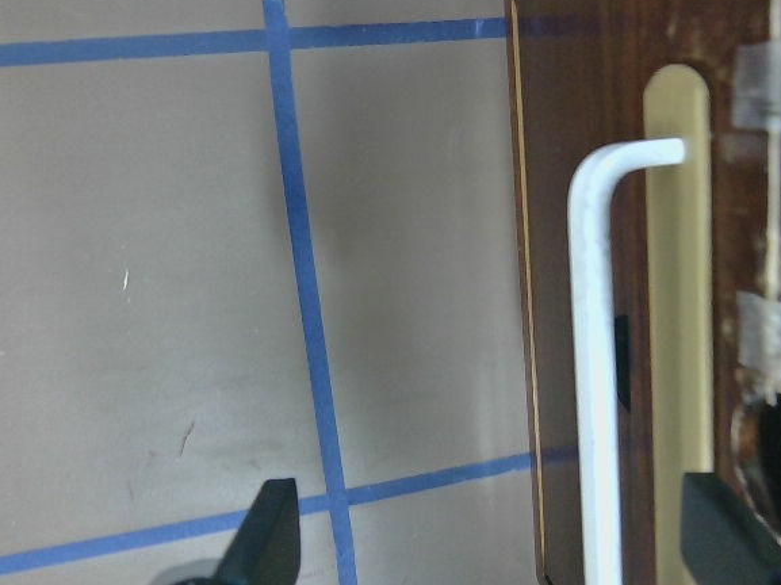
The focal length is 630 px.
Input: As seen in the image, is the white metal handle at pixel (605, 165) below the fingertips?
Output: No.
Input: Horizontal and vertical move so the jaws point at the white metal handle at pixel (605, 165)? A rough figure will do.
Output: Right 35 mm, then up 83 mm.
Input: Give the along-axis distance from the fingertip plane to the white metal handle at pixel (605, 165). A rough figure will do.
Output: 27 mm.
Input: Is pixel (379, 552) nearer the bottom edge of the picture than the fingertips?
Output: Yes.
